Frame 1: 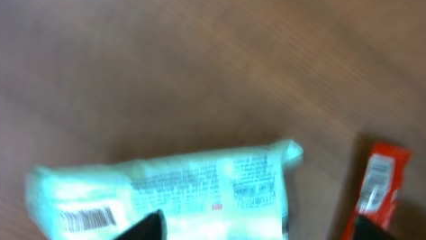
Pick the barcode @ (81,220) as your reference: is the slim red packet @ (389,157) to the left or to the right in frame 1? Right.
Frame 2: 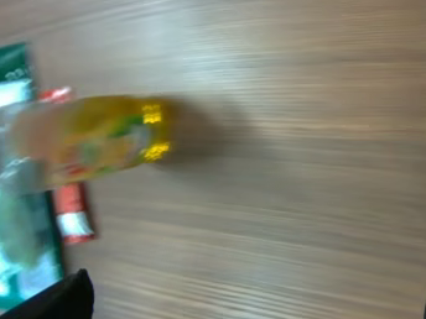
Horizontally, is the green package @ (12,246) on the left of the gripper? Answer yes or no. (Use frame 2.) Yes.
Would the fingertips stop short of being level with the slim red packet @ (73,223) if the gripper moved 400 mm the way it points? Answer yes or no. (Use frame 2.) No.
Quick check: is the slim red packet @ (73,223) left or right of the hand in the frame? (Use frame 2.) Left.
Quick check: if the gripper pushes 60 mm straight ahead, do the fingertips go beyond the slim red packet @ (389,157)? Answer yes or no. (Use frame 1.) No.
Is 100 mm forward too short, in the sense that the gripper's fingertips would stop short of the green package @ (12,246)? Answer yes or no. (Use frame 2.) Yes.
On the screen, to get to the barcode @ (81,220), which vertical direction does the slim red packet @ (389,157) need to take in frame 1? Down.
